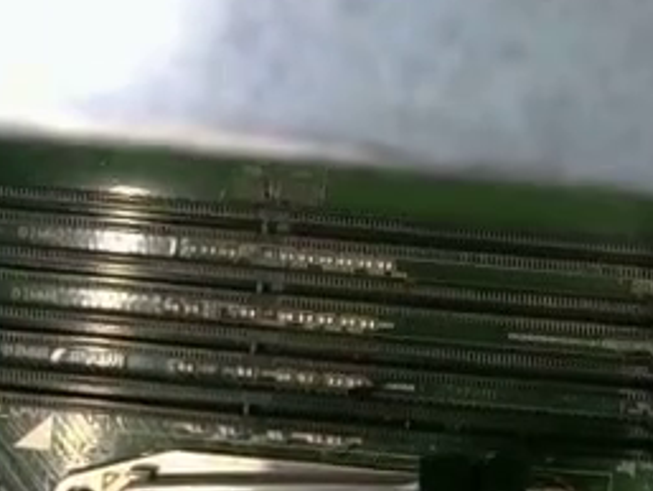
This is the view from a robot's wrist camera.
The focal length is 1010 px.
Please report the distance between the lens and point column 575, row 408.

17.4 centimeters

Taking depth into account, what's the distance between point column 600, row 245 and point column 575, row 408?

2.8 centimeters

What's the distance between point column 11, row 484 and point column 308, row 192?

7.1 centimeters

From where this photo was taken, how far away is point column 308, row 192?

17.4 centimeters

Any idea how far point column 456, row 199 is from point column 562, row 354?

3.2 centimeters

How far away from the viewer does point column 11, row 484 sit?

18.2 centimeters

Work out how far point column 600, row 245 is from the camera's viewpoint.

17.2 centimeters

How far off is point column 29, row 370 from whoever took this picture?

18.0 centimeters

